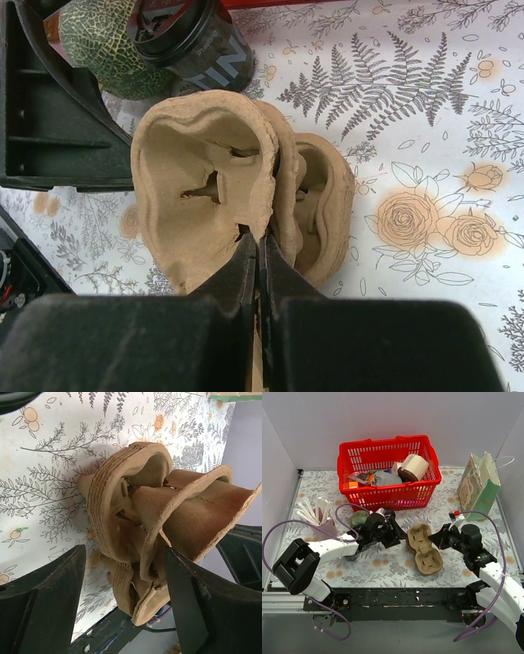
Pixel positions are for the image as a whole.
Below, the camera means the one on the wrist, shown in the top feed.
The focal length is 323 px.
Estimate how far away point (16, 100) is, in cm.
17.1
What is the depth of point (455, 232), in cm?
21.2
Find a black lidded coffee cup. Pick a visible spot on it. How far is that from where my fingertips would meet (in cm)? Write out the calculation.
Where the fingertips would meet: pixel (259, 240), depth ≈ 14.9 cm
Black lidded coffee cup: pixel (196, 40), depth ≈ 25.1 cm
Forward = object depth - fingertip depth = 25.1 - 14.9 = 10.2 cm
Right of the fingertips ≈ -5.0 cm
Down from the fingertips ≈ -14.4 cm
Straight-line distance = √(forward² + right² + down²) = √(10.2² + (-5.0)² + (-14.4)²) = 18.3 cm
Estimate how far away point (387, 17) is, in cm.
27.5
